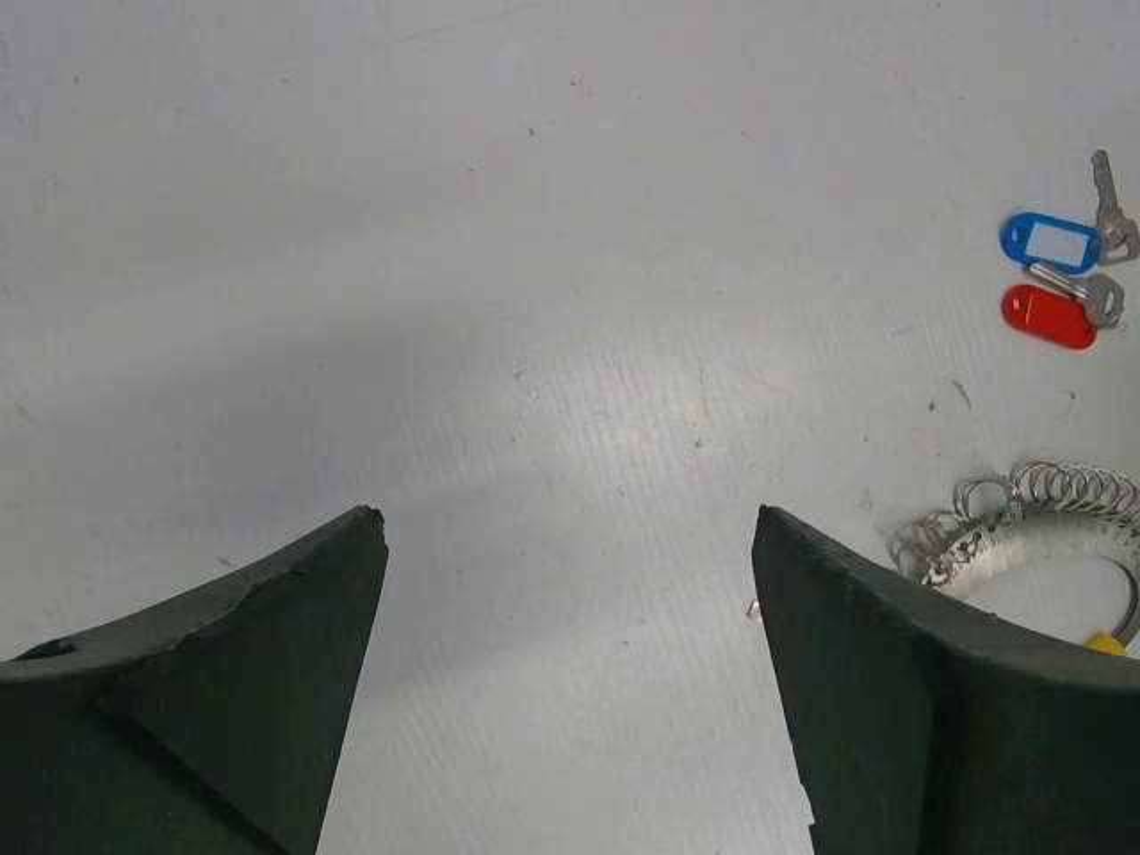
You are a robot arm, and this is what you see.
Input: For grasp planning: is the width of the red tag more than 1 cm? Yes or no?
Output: Yes.
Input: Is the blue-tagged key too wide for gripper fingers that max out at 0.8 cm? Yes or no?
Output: Yes.
